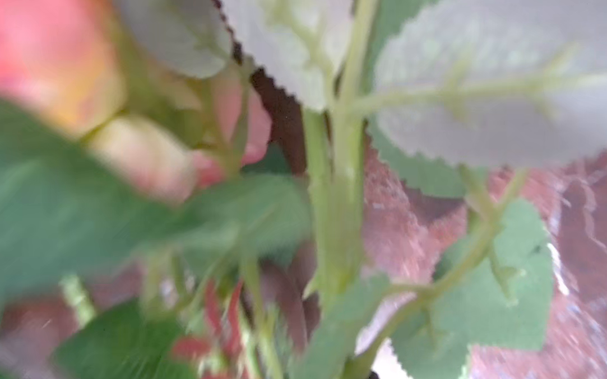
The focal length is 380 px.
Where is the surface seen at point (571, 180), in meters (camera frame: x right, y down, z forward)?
(0.093, -0.003, 0.120)

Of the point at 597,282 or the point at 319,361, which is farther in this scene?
the point at 597,282

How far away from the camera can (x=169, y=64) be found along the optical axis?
8.1 centimetres

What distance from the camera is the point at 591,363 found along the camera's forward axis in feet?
0.441

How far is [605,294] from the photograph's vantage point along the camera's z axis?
12.8 centimetres

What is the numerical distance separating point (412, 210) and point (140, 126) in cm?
8.6

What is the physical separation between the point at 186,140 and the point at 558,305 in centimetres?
13.7

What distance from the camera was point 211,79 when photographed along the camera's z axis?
8.9 cm

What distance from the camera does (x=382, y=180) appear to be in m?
0.124

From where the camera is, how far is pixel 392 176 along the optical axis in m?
0.124

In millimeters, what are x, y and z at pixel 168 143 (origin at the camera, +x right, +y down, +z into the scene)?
(-27, -9, 81)

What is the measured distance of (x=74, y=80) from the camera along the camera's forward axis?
0.232 feet

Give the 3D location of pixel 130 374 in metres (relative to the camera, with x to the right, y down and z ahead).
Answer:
(-0.038, 0.039, 0.090)

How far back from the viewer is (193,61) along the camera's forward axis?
83 millimetres

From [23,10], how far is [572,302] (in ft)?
0.567

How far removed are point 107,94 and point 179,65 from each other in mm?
15

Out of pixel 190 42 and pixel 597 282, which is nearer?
pixel 190 42

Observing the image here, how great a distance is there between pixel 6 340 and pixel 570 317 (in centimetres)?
20.3

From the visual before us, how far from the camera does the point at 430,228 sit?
0.127 m

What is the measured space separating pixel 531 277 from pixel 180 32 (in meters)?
0.092
